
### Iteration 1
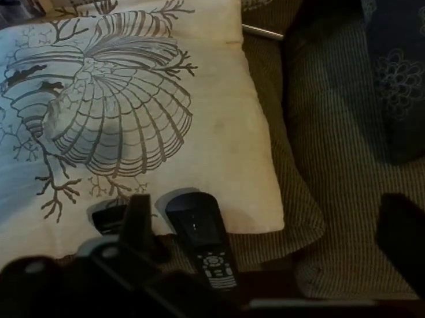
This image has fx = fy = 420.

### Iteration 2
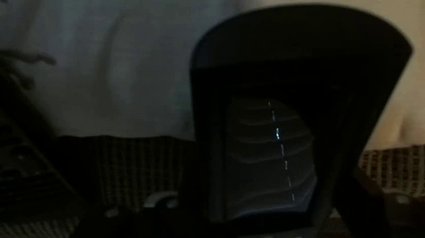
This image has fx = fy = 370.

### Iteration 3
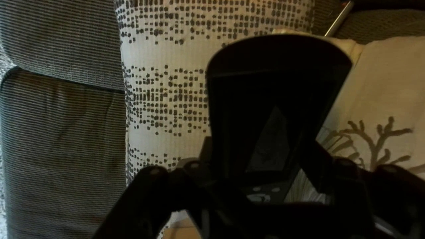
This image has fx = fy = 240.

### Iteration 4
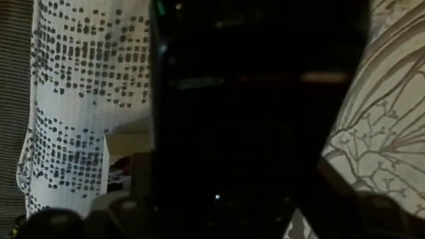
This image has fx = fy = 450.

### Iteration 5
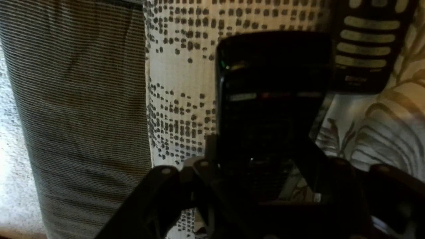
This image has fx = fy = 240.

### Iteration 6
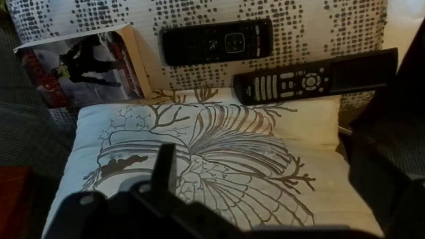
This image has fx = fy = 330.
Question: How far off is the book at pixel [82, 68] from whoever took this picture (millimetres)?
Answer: 467 millimetres

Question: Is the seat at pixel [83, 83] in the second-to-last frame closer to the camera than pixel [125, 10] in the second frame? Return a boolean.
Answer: False

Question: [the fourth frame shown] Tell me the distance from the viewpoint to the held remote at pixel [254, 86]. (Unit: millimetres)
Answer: 114 millimetres

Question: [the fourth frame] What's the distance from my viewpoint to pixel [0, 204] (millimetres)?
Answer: 648 millimetres

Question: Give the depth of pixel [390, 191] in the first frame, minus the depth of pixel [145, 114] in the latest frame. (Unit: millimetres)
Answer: 136 millimetres

